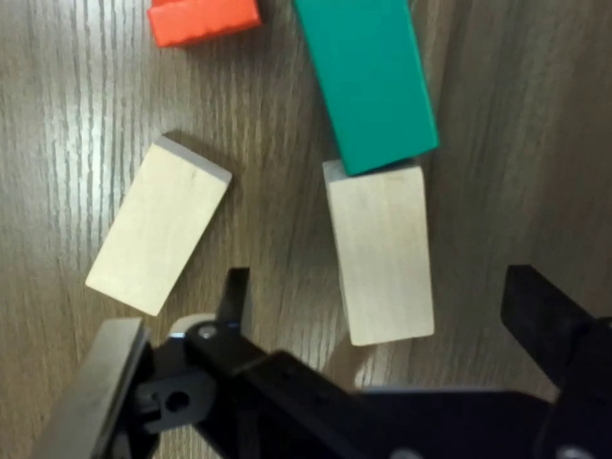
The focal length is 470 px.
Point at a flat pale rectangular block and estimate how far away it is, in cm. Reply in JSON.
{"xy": [160, 225], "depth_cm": 16.3}
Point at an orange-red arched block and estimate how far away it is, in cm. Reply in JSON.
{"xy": [204, 23], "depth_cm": 12.8}
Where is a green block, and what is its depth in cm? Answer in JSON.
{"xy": [370, 82], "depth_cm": 13.8}
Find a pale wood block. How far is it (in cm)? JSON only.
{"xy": [383, 255], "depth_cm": 16.2}
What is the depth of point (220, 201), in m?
0.161
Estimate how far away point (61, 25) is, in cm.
15.3
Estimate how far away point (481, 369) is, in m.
0.207
